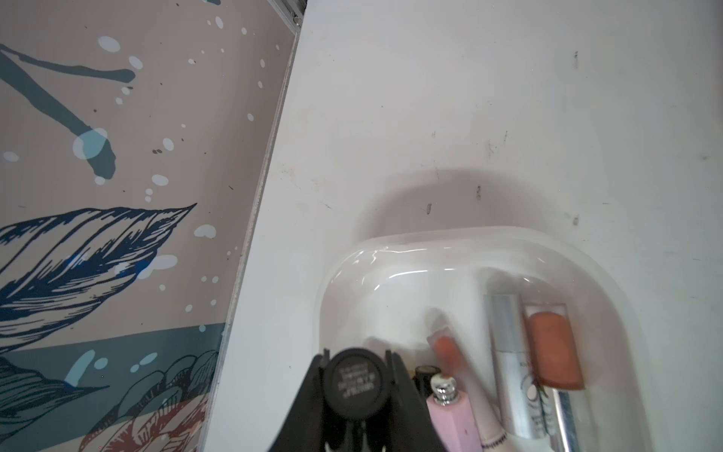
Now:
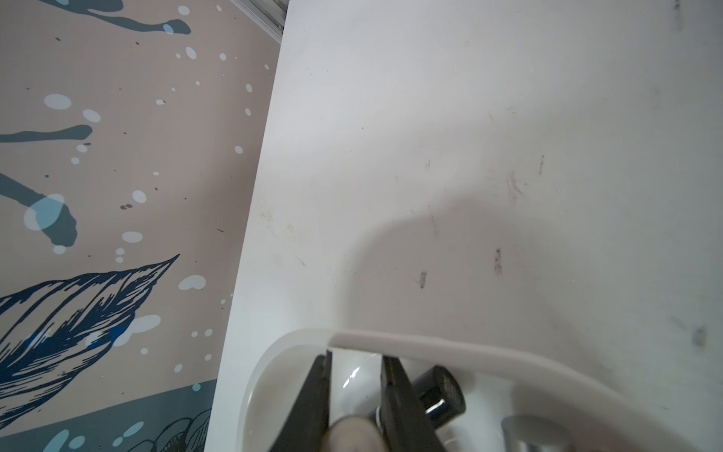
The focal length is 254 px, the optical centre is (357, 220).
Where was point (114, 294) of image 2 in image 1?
[141, 230]
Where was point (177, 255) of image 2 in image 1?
[195, 204]
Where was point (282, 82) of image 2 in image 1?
[302, 62]
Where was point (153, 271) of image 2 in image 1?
[174, 215]
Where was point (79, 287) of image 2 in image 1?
[113, 218]
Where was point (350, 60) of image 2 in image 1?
[371, 54]
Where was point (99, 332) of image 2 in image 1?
[127, 263]
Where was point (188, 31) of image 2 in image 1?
[218, 2]
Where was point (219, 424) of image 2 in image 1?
[239, 345]
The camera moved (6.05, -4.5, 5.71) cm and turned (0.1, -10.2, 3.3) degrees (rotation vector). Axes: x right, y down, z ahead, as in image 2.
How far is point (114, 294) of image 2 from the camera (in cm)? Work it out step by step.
Same point in image 1: (141, 230)
Lens distortion: small
With the camera's turn undone = (141, 230) rotated by (-0.1, 10.2, -3.3) degrees = (210, 239)
Disparity in x = 210 - 114 = 96 px
Pixels from centre = 210 - 357 = -147 px
Depth = (focal length × move right - pixels from centre × move ahead) / disparity = (254 × 6.05 - (-147) × 5.71) / 96 = (1536.7 - (-839.37)) / 96 = 2376.07 / 96 = 24.8 cm
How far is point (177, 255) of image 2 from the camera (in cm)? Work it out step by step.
Same point in image 1: (195, 204)
Lens distortion: small
With the camera's turn undone = (195, 204) rotated by (-0.1, 10.2, -3.3) degrees = (252, 213)
Disparity in x = 252 - 177 = 75 px
Pixels from centre = 252 - 357 = -105 px
Depth = (focal length × move right - pixels from centre × move ahead) / disparity = (254 × 6.05 - (-105) × 5.71) / 75 = (1536.7 - (-599.55)) / 75 = 2136.25 / 75 = 28.5 cm
